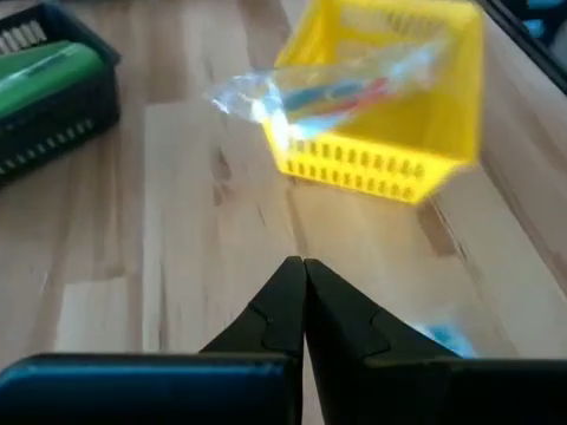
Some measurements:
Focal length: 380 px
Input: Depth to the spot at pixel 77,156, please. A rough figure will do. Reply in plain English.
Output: I'd estimate 0.26 m.
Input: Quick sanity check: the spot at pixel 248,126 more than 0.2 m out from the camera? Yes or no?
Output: Yes
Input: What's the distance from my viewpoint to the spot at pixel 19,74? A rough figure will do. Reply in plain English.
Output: The depth is 0.23 m.
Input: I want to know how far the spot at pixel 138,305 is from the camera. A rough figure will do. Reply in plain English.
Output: Roughly 0.20 m from the viewpoint.
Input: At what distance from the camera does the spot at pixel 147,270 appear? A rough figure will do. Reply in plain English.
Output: Roughly 0.21 m from the viewpoint.
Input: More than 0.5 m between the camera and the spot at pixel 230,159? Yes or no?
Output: No
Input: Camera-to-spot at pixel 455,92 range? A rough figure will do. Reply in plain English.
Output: It's 0.25 m away.
